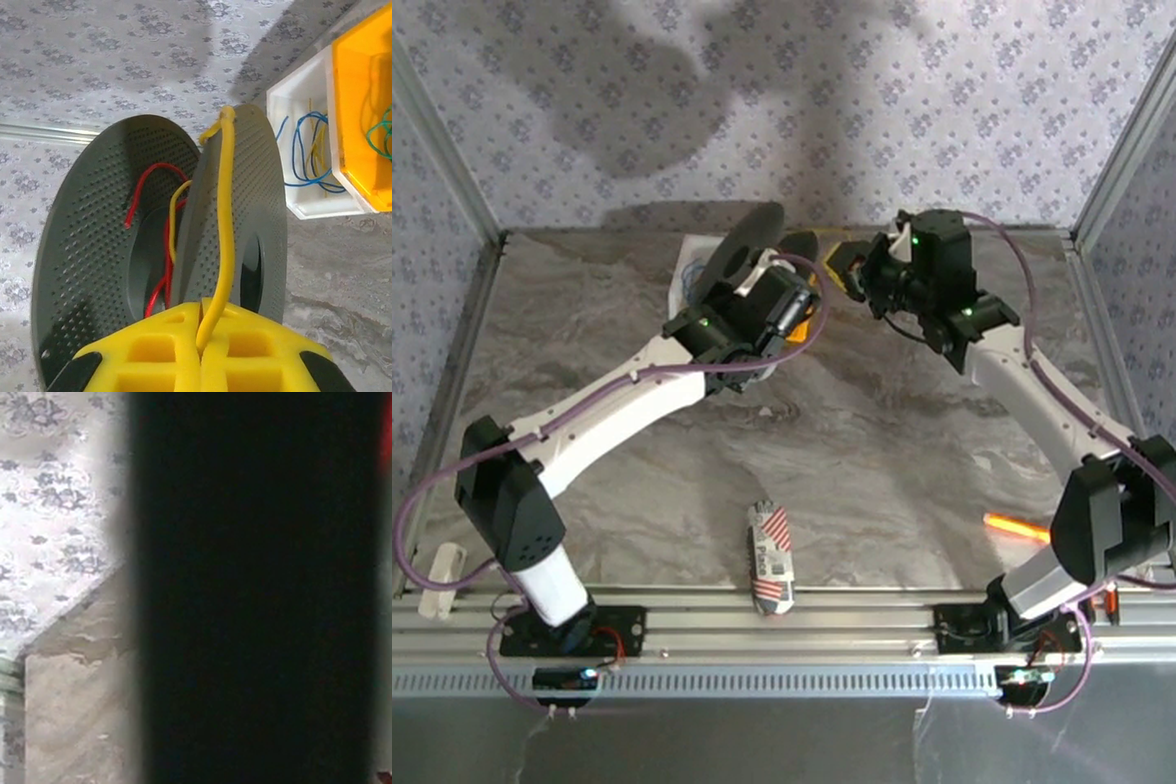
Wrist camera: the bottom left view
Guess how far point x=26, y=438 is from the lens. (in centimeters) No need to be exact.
About 52 cm.
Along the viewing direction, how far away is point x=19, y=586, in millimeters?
About 647 mm.
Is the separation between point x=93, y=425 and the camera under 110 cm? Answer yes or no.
Yes.
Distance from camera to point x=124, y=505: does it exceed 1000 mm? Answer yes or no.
No.
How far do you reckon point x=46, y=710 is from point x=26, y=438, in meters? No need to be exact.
About 0.27 m.
